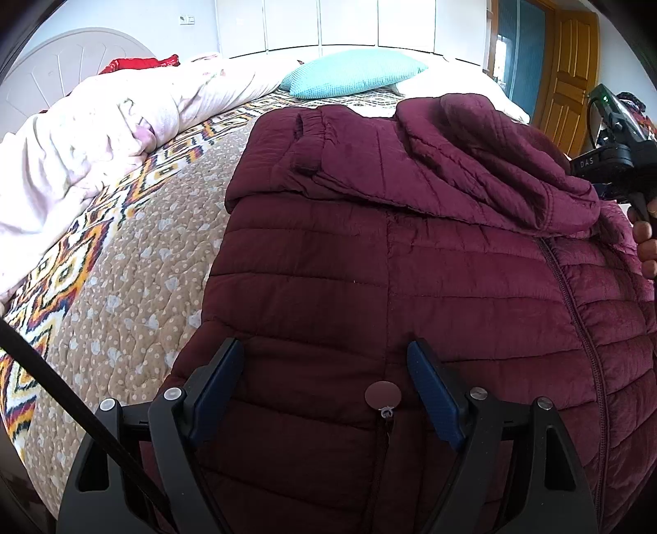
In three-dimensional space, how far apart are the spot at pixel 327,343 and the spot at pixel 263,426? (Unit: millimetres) 47 mm
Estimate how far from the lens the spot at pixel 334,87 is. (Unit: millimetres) 569 mm
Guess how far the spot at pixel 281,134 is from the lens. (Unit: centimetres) 21.8 cm
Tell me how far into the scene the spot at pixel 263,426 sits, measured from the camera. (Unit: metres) 0.087 m
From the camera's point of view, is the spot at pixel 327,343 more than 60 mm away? yep
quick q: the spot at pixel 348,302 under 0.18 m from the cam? yep
